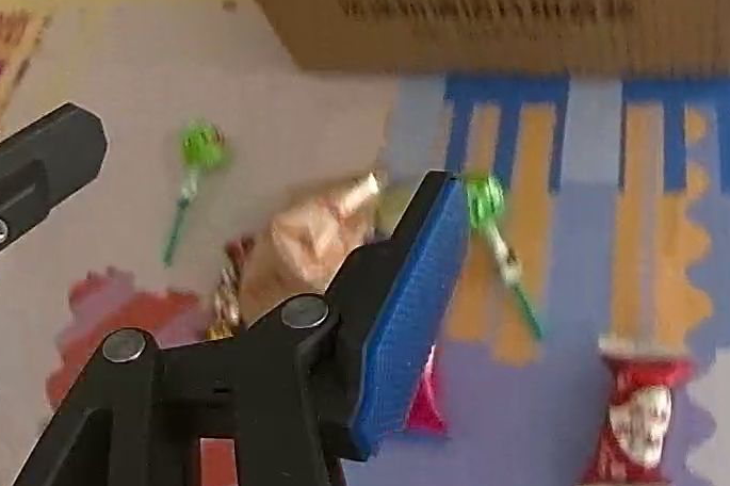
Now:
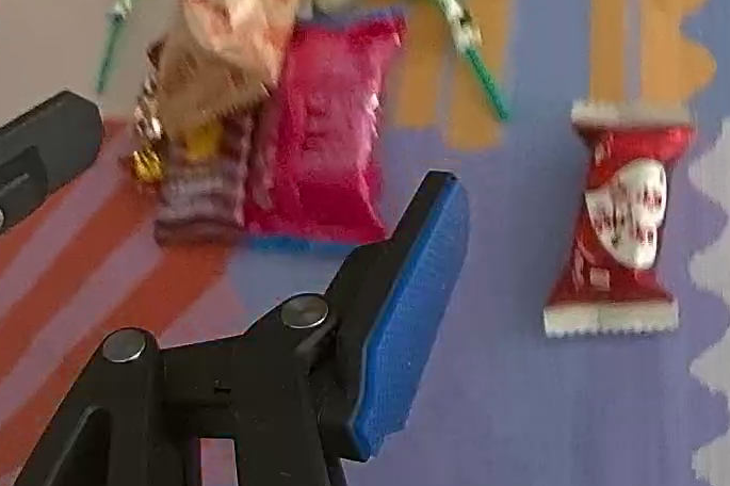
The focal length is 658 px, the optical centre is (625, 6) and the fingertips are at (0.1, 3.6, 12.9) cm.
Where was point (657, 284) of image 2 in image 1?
[661, 475]
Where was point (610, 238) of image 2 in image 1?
[626, 442]
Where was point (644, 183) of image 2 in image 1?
[654, 404]
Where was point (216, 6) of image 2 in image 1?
[302, 238]
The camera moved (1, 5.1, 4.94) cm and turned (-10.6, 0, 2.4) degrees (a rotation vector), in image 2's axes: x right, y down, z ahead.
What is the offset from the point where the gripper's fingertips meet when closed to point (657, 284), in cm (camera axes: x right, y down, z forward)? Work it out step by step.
In image 1: (661, 475)
Lens distortion: too large to triangulate
Estimated depth ≈ 16.1 cm
Right of the camera ≈ 0.8 cm
Down from the camera ≈ 7.2 cm
Offset = (right, down, depth) - fingertips = (0.8, 7.2, 16.1) - (0.1, 3.6, 12.9) = (0.7, 3.6, 3.2) cm
Between the fingers? no
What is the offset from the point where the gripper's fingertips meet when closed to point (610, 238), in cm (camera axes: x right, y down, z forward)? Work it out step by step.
In image 1: (626, 442)
Lens distortion: too large to triangulate
Estimated depth ≈ 16.0 cm
Right of the camera ≈ -0.4 cm
Down from the camera ≈ 5.9 cm
Offset = (right, down, depth) - fingertips = (-0.4, 5.9, 16.0) - (0.1, 3.6, 12.9) = (-0.5, 2.3, 3.1) cm
Between the fingers? no
